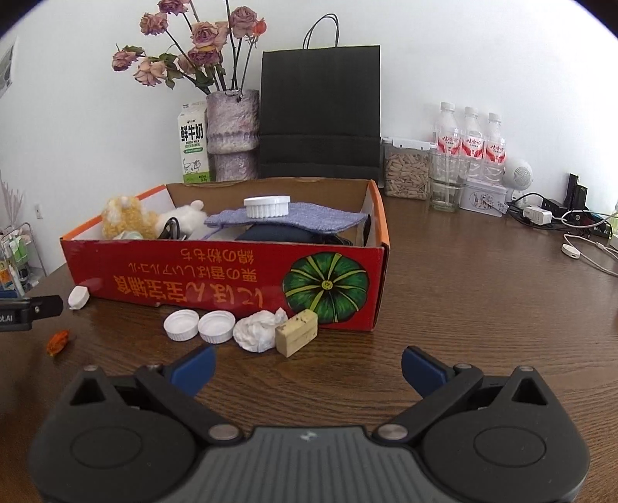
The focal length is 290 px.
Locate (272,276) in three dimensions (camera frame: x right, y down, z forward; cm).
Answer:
(-2.7, -0.2, 20.1)

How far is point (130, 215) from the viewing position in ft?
0.846

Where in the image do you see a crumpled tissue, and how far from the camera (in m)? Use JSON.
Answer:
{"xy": [258, 331], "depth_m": 0.196}

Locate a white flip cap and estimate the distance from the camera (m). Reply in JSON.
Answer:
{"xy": [78, 297], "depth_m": 0.237}

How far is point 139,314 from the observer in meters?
0.234

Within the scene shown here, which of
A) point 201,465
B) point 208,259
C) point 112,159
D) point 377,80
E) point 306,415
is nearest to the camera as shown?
point 201,465

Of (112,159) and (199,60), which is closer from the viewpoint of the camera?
(199,60)

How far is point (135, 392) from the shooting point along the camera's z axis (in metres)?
0.074

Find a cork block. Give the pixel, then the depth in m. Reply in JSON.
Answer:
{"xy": [296, 333], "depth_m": 0.191}

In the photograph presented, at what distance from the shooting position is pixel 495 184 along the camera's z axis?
1.619ft

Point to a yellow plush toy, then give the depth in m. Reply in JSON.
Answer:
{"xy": [123, 217], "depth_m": 0.253}

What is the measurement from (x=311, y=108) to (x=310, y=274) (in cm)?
47.5

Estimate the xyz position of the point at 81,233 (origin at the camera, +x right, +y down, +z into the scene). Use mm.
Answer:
(-265, -53, 253)

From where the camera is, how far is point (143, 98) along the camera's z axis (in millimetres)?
647

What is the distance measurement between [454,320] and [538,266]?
0.743 ft

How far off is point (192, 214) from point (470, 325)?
31.5 centimetres

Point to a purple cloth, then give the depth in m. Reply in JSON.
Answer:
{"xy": [294, 218], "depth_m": 0.238}

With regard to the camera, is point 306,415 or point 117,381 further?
point 306,415

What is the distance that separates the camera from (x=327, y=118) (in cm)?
52.1

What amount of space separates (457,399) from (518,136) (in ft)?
2.504

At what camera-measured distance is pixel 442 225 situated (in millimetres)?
436

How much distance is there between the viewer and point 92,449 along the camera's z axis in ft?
0.127

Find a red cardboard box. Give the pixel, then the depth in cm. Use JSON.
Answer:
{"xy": [216, 277], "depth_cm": 20.9}
